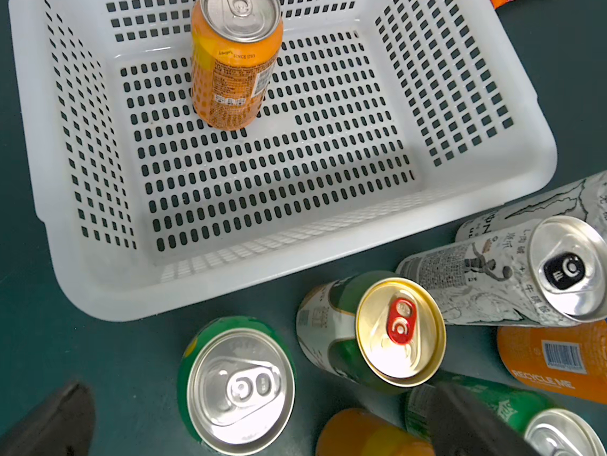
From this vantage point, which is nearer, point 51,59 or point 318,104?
point 51,59

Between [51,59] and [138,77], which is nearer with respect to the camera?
[51,59]

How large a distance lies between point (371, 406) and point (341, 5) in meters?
0.36

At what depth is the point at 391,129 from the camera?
14.70 inches

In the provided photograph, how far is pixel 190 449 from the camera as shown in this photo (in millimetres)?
271

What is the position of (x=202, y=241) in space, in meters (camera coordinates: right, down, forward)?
(-0.088, 0.010, 0.298)

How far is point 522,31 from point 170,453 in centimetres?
56.2

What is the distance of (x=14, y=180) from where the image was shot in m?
0.27

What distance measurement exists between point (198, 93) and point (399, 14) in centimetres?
21.7

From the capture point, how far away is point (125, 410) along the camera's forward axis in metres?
0.26

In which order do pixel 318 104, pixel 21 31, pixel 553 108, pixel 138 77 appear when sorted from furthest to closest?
pixel 553 108
pixel 318 104
pixel 138 77
pixel 21 31

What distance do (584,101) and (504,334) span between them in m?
0.30

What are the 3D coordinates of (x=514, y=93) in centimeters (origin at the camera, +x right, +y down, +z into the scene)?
(16.0, -9.8, 29.2)

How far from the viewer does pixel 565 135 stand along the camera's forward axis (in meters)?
0.44

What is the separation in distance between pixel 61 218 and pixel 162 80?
186 millimetres

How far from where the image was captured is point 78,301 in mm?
177

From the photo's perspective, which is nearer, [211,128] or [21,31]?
[21,31]

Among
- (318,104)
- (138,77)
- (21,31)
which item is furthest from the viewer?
(318,104)

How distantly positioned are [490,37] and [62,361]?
406 mm

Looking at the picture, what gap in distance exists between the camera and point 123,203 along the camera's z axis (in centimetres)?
26.4

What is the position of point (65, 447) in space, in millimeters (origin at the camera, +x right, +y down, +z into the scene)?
(-57, 49, 83)

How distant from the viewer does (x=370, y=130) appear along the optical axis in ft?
1.20

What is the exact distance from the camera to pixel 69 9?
0.807 feet
